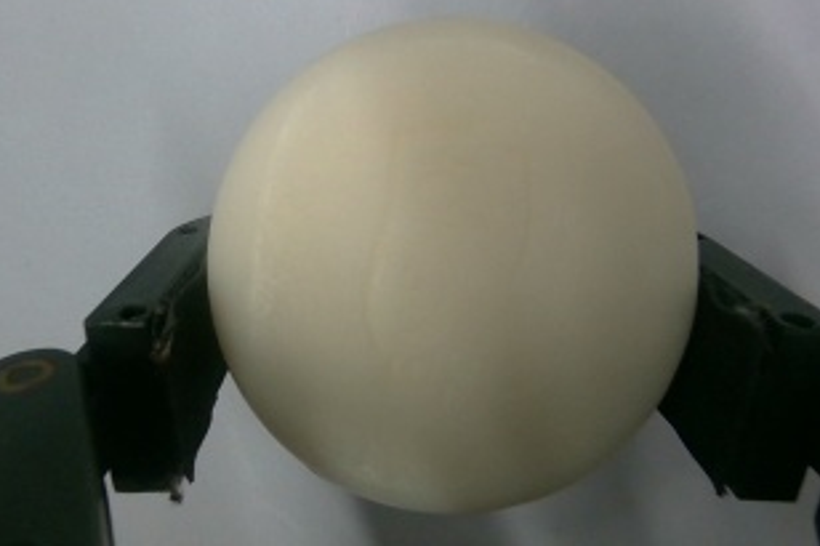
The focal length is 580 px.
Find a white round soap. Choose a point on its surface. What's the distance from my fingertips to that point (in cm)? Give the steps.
Where the fingertips would meet: pixel (417, 259), depth ≈ 11.2 cm
White round soap: pixel (453, 249), depth ≈ 5.9 cm
Forward = object depth − fingertip depth = 5.9 − 11.2 = -5.3 cm
Right of the fingertips ≈ -0.1 cm
Down from the fingertips ≈ -0.4 cm
Total distance = √(forward² + right² + down²) = √((-5.3)² + (-0.1)² + (-0.4)²) = 5.3 cm
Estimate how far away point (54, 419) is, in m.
0.054
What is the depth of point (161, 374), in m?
0.062
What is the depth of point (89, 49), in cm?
11.6
